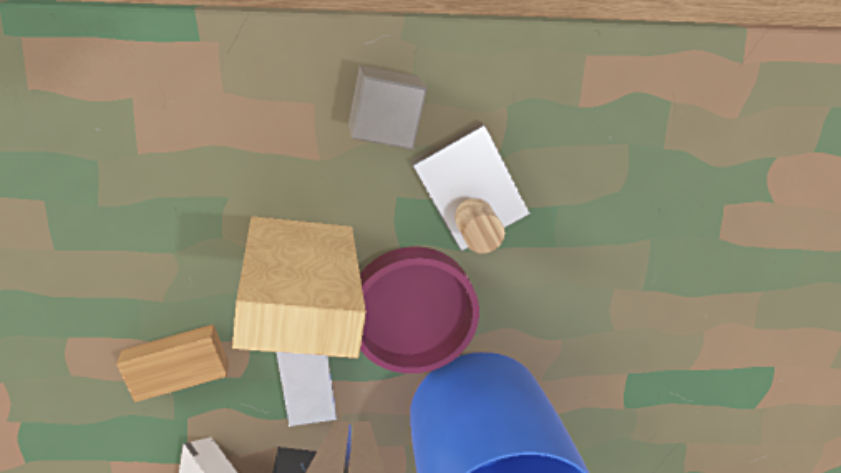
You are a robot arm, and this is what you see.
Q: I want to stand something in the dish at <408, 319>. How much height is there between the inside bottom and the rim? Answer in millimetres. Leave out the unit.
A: 18
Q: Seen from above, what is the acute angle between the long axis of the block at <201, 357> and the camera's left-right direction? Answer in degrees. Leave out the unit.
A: 14
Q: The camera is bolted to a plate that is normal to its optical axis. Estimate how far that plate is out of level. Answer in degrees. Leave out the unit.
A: 24
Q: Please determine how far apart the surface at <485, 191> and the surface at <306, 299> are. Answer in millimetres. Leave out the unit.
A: 158
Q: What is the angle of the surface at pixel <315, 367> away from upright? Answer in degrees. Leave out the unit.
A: 90
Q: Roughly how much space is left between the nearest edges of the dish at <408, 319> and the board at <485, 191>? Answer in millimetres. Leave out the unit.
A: 10
